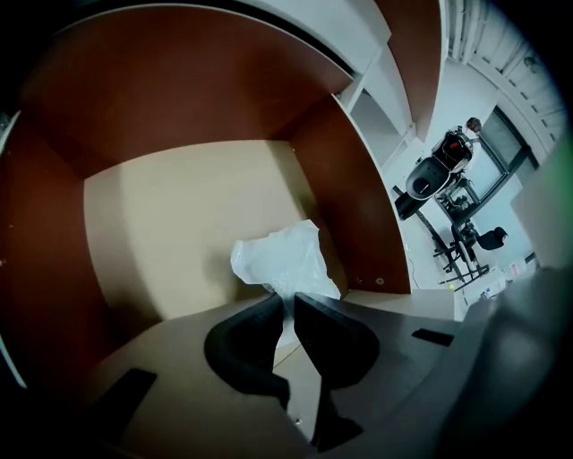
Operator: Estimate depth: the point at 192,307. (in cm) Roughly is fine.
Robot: Estimated at 10 centimeters.
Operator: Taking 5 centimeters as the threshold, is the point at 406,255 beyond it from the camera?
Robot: Yes
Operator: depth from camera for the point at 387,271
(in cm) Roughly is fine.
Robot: That's 15 centimeters.
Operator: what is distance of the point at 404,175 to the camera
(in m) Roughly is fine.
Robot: It's 1.07 meters away.
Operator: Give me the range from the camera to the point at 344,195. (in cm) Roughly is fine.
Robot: 16 centimeters or so.
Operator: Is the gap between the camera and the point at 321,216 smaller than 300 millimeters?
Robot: Yes
